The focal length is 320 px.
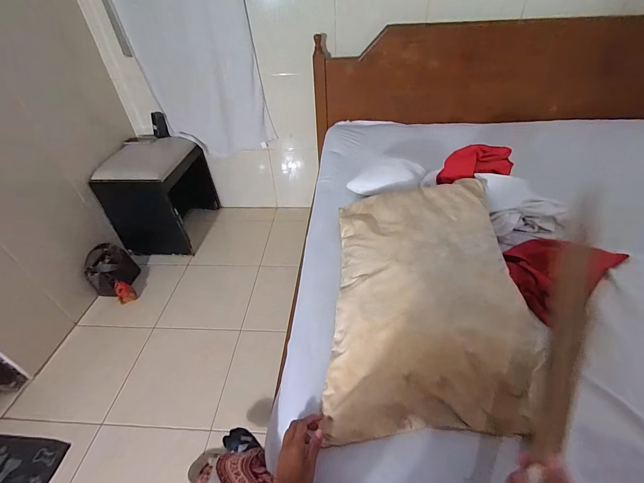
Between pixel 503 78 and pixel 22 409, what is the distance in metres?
2.511

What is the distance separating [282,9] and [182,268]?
1.426m

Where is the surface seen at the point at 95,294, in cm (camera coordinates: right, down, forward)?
(-115.2, 27.0, 160.9)

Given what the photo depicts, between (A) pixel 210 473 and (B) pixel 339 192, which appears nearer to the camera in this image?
(A) pixel 210 473

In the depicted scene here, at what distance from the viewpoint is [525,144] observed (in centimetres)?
128.9

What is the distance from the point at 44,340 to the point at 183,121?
130.8 cm

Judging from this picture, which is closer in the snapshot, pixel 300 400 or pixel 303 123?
pixel 300 400

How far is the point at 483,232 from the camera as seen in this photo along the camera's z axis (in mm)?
740

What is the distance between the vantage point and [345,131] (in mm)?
1545

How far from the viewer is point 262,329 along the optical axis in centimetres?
150.5

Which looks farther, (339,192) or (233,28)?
(233,28)

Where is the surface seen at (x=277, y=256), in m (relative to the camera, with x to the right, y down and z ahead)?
(-0.256, 0.085, 1.809)

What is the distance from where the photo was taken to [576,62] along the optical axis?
1.410 m

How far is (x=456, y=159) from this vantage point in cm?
98.1

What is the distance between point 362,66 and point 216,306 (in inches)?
53.70

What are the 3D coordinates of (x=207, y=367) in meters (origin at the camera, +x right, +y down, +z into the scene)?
(-0.482, 0.531, 1.331)

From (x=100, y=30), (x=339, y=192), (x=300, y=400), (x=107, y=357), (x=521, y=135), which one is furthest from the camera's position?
(x=100, y=30)

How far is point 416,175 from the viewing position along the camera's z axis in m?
1.054

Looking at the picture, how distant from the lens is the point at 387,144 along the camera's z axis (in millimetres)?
1437

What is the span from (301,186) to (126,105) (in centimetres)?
114.3

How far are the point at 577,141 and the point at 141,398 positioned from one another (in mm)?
1943

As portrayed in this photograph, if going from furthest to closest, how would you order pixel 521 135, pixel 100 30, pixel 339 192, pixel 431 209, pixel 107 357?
pixel 100 30
pixel 107 357
pixel 521 135
pixel 339 192
pixel 431 209

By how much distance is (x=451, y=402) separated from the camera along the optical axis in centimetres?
53.9
